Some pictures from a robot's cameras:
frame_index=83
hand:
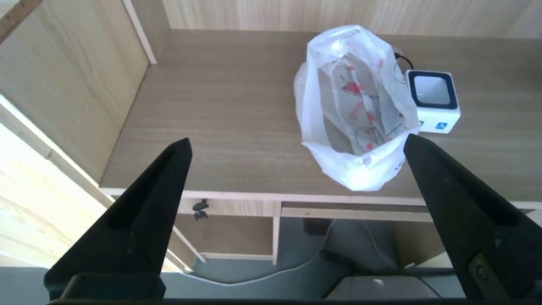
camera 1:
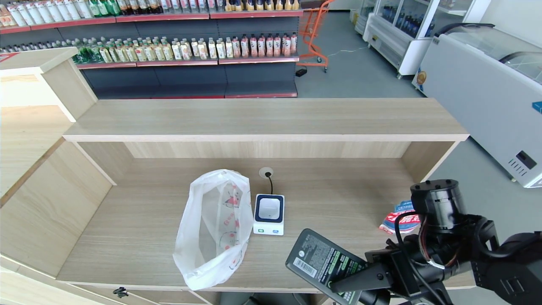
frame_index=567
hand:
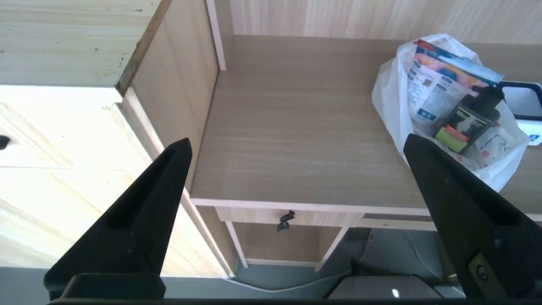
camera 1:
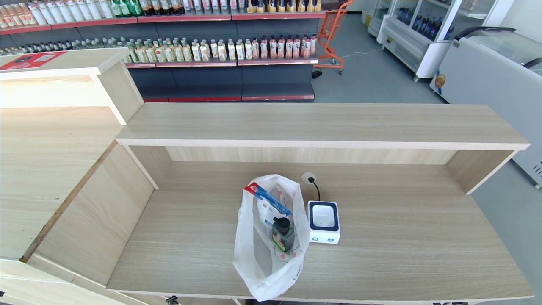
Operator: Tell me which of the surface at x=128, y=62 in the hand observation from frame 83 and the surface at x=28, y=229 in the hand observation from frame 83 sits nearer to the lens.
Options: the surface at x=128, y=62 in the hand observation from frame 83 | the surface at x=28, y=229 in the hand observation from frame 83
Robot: the surface at x=128, y=62 in the hand observation from frame 83
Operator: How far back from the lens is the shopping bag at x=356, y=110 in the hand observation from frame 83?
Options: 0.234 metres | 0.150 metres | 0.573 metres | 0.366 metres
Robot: 0.573 metres
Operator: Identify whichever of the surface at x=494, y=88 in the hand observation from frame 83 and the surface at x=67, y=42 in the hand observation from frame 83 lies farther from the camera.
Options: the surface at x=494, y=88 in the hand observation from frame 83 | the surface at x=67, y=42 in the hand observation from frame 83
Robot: the surface at x=494, y=88 in the hand observation from frame 83
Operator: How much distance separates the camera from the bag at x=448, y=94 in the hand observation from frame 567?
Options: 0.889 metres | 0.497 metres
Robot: 0.497 metres
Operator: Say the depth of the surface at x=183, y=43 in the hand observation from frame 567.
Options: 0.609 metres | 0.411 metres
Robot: 0.411 metres
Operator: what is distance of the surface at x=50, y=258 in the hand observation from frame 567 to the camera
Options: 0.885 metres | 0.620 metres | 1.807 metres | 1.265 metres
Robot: 0.885 metres
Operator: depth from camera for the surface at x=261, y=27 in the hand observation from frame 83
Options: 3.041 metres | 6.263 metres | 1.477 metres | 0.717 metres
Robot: 0.717 metres
